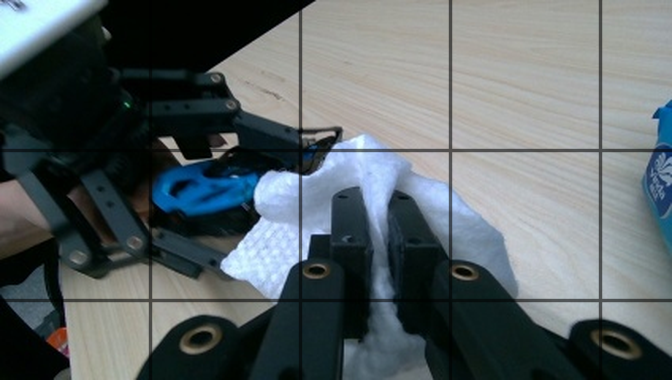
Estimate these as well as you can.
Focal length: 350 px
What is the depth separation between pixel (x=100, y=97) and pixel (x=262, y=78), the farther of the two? 265 millimetres.
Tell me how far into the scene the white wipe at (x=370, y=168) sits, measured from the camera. 107 millimetres.
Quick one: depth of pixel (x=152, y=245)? 150 millimetres.
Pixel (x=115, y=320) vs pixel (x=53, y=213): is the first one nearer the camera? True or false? False.
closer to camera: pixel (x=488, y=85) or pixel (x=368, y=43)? Pixel (x=488, y=85).
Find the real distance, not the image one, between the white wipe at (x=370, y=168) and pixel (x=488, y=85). 220 millimetres.
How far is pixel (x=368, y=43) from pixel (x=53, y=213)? 345 millimetres.
